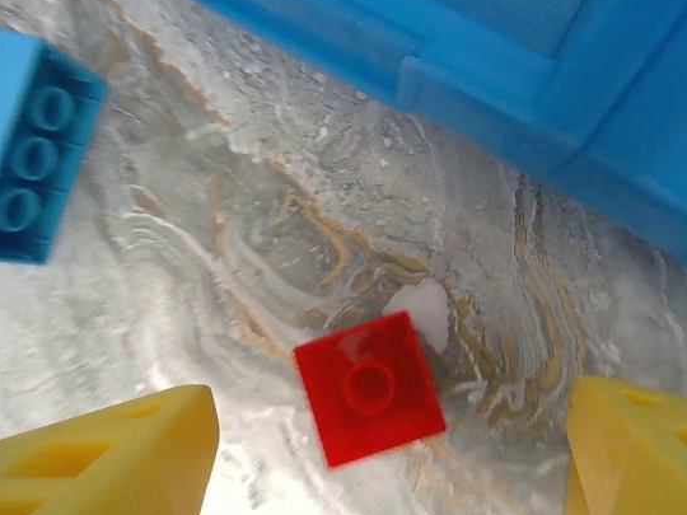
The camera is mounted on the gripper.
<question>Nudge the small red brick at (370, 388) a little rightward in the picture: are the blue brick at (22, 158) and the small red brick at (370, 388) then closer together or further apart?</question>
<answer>further apart</answer>
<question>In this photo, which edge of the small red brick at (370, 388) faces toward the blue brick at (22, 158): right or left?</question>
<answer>left</answer>
